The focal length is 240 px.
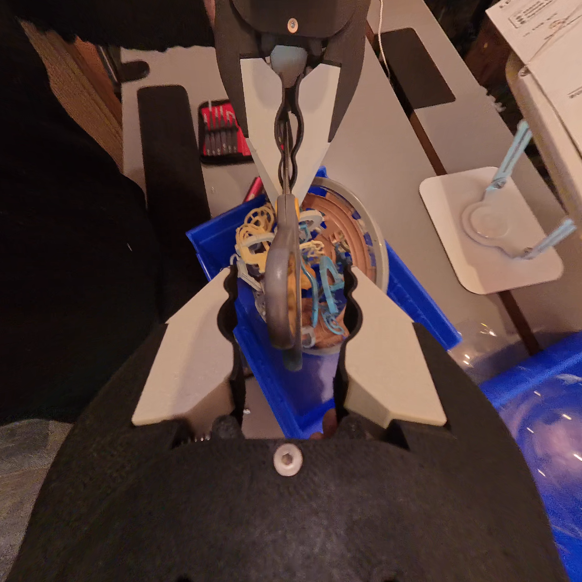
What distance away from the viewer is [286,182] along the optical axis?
0.180 metres

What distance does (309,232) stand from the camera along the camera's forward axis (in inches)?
10.24

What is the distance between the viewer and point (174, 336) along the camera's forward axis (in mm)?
84

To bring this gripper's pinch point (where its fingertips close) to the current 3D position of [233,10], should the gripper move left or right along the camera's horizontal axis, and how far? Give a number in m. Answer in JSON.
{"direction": "left", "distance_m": 0.033}

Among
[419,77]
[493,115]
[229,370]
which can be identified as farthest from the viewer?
[419,77]

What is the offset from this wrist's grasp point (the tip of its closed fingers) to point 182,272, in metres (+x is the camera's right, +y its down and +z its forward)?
(-0.172, -0.015, 0.232)

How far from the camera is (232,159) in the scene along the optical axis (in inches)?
18.64

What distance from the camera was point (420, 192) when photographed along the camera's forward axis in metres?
0.439

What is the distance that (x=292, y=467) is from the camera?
5.2 centimetres

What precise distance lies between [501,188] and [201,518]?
570mm

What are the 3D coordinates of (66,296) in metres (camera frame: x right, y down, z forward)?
(-0.188, 0.005, 0.204)

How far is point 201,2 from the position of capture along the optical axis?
20.4 centimetres

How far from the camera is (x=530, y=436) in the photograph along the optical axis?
0.945ft

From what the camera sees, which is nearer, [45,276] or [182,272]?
[45,276]

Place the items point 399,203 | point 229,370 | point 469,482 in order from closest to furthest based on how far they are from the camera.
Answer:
point 469,482 < point 229,370 < point 399,203

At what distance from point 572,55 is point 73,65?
1.016m

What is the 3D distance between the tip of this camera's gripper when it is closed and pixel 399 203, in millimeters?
374

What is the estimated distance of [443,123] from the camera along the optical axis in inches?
19.36

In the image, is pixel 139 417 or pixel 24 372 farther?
pixel 24 372

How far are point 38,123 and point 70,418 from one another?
30.7 centimetres

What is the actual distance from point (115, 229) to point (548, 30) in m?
0.526

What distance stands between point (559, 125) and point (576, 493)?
1.288ft

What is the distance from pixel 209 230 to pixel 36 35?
30.40 inches

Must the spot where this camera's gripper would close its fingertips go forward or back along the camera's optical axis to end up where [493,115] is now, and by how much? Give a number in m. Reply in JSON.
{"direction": "forward", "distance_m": 0.341}

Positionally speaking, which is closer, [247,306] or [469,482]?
[469,482]

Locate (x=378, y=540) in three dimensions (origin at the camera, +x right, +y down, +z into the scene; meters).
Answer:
(0.014, 0.041, 0.040)

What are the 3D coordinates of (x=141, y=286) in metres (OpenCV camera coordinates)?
(-0.183, -0.006, 0.297)
